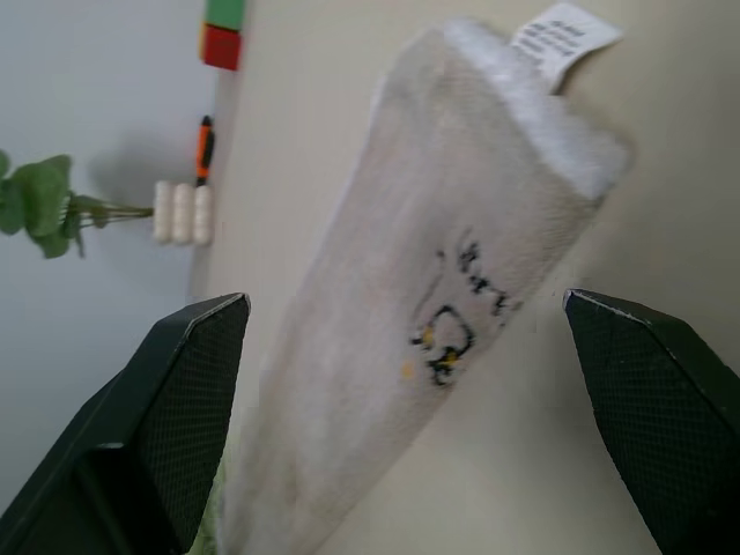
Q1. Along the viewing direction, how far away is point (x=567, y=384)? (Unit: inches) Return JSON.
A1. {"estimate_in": 4.1}

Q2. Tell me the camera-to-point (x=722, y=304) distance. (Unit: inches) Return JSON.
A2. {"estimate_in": 3.3}

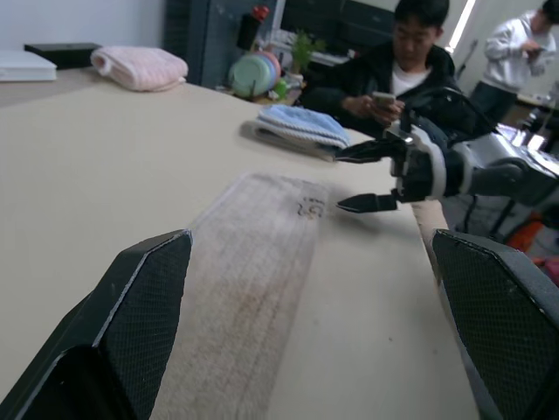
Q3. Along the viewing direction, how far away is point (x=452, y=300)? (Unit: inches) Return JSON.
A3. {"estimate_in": 3.6}

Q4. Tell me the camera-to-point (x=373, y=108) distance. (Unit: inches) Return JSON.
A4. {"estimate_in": 41.6}

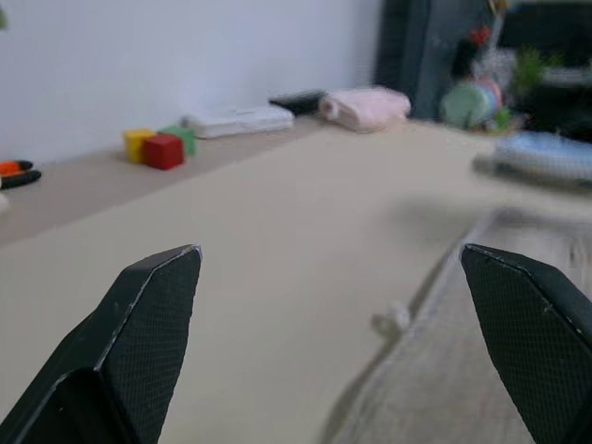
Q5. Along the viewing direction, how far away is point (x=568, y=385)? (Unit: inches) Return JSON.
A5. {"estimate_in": 2.4}

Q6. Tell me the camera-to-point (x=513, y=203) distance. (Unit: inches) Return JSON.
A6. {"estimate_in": 18.3}

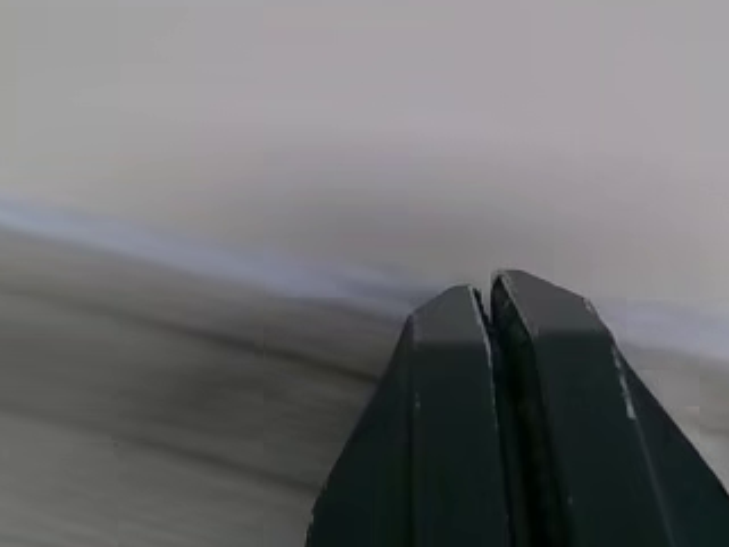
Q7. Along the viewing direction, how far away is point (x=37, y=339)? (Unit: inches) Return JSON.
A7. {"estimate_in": 4.1}

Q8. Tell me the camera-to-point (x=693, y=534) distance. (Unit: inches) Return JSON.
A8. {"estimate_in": 2.4}

